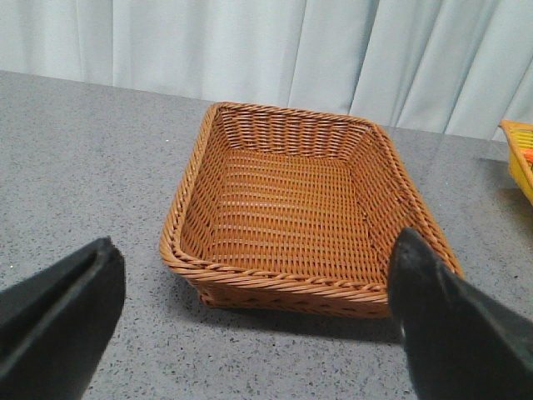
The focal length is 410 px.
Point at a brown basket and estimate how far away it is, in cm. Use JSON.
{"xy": [300, 209], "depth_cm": 47.3}
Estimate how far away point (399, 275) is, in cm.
9.9
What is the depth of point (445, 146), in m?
0.734
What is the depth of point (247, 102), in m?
0.755
